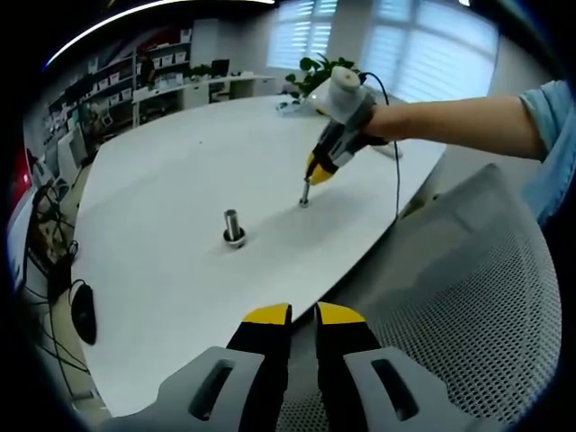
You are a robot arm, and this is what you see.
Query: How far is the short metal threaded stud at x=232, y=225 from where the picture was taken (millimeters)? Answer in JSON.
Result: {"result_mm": 275}
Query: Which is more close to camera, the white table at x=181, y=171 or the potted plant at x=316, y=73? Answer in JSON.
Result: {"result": "white table"}
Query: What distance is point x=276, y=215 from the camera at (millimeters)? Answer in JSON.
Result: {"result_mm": 370}
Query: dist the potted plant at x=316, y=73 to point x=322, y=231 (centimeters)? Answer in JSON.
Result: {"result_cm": 88.5}
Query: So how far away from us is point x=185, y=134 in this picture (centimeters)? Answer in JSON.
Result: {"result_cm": 60.4}
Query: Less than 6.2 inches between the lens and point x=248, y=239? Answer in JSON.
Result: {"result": false}
